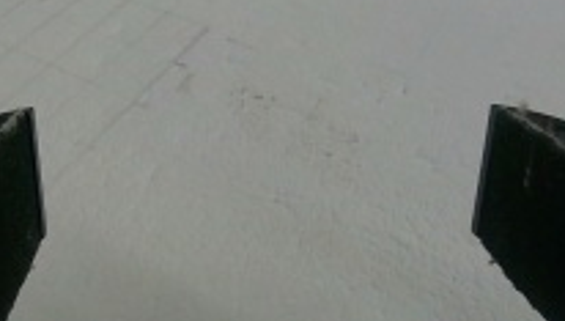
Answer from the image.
Prompt: How far does the spot at pixel (544, 300) lie from the point of view of this shot, in inches? Answer in JSON.
Response: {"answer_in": 3.7}

Prompt: How far does the spot at pixel (133, 264) lie from the point of view of this shot, in inches? Answer in JSON.
Response: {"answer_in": 6.2}

Prompt: How far does the spot at pixel (527, 240) lie from the point of view of this shot, in inches? Answer in JSON.
Response: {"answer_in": 3.7}

Prompt: How far does the spot at pixel (231, 97) lie from the point of view of this shot, in inches? Answer in JSON.
Response: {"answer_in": 7.9}

Prompt: How far does the spot at pixel (135, 281) lie from the point of view of this shot, in inches? Answer in JSON.
Response: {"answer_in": 6.1}

